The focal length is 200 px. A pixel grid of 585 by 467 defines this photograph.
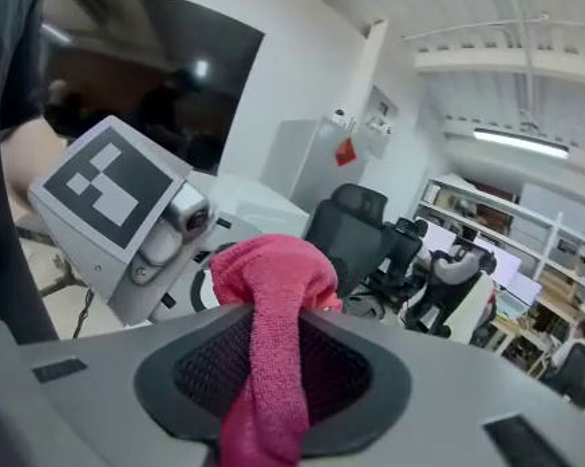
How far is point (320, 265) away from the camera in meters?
0.12

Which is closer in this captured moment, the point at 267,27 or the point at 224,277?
the point at 224,277

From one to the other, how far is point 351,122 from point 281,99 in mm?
635

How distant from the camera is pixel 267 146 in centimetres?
151.8

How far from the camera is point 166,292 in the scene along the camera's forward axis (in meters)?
0.11

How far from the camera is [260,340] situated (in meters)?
0.09

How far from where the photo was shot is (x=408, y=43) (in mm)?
1410

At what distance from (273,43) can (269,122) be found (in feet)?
2.12

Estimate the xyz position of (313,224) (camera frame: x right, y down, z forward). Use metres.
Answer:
(0.136, -0.058, 1.283)

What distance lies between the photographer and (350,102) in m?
1.58

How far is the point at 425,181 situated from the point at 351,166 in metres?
2.27

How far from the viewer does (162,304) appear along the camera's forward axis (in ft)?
0.35

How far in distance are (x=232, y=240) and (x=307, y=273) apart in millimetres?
72

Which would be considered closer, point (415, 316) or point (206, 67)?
point (206, 67)

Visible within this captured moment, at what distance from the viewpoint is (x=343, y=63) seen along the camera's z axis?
1.46m

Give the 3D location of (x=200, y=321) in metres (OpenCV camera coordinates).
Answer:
(-0.038, 0.038, 0.078)

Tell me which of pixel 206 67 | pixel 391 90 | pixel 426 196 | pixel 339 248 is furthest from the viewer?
pixel 426 196

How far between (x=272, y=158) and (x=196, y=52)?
3.164 ft

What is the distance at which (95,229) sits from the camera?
0.07 m

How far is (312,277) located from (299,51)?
188.4 cm

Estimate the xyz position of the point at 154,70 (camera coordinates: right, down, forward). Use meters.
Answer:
(-0.533, -0.621, 0.525)

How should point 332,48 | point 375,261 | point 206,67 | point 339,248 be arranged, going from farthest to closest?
point 332,48
point 339,248
point 375,261
point 206,67

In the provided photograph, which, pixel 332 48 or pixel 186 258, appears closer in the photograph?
pixel 186 258
